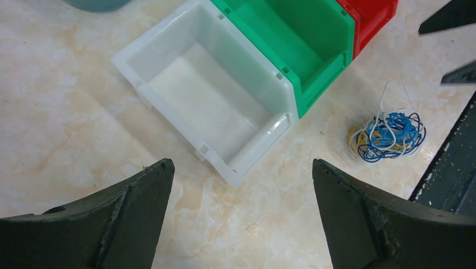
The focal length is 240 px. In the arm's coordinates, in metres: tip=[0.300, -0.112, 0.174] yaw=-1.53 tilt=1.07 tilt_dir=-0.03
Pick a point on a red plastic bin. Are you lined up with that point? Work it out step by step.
Red plastic bin: pixel (371, 12)
Spot straight below the gripper: (228, 172)
Error right in the picture ≈ 0.223 m
Error up in the picture ≈ 0.251 m
Picture right, in the arm's axes = (cos(yaw), sin(yaw)) = (cos(-1.53), sin(-1.53)) = (0.041, -0.999)
Picture up, in the arm's axes = (-sin(yaw), cos(yaw)) = (0.999, 0.041)
Move = error right × picture right + error up × picture up = 0.223 × (0.041, -0.999) + 0.251 × (0.999, 0.041) = (0.260, -0.212) m
New position = tip + move = (0.300, -0.112) + (0.260, -0.212) = (0.560, -0.324) m
Distance to move = √(0.260² + (-0.212)²) = 0.335 m
Lined up (within 0.02 m)? 0.335 ≥ 0.02, so no
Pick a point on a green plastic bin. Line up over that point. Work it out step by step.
Green plastic bin: pixel (300, 30)
Spot straight below the gripper: (228, 172)
Error right in the picture ≈ 0.104 m
Error up in the picture ≈ 0.206 m
Picture right, in the arm's axes = (cos(yaw), sin(yaw)) = (cos(-1.53), sin(-1.53)) = (0.041, -0.999)
Picture up, in the arm's axes = (-sin(yaw), cos(yaw)) = (0.999, 0.041)
Move = error right × picture right + error up × picture up = 0.104 × (0.041, -0.999) + 0.206 × (0.999, 0.041) = (0.210, -0.095) m
New position = tip + move = (0.300, -0.112) + (0.210, -0.095) = (0.510, -0.207) m
Distance to move = √(0.210² + (-0.095)²) = 0.230 m
Lined up before the move (within 0.02 m)? 0.230 ≥ 0.02, so no
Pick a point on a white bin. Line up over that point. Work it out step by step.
White bin: pixel (200, 75)
Spot straight below the gripper: (228, 172)
Error right in the picture ≈ -0.035 m
Error up in the picture ≈ 0.128 m
Picture right, in the arm's axes = (cos(yaw), sin(yaw)) = (cos(-1.53), sin(-1.53)) = (0.041, -0.999)
Picture up, in the arm's axes = (-sin(yaw), cos(yaw)) = (0.999, 0.041)
Move = error right × picture right + error up × picture up = -0.035 × (0.041, -0.999) + 0.128 × (0.999, 0.041) = (0.126, 0.040) m
New position = tip + move = (0.300, -0.112) + (0.126, 0.040) = (0.426, -0.072) m
Distance to move = √(0.126² + 0.040²) = 0.132 m
Lined up before the move (within 0.02 m)? 0.132 ≥ 0.02, so no
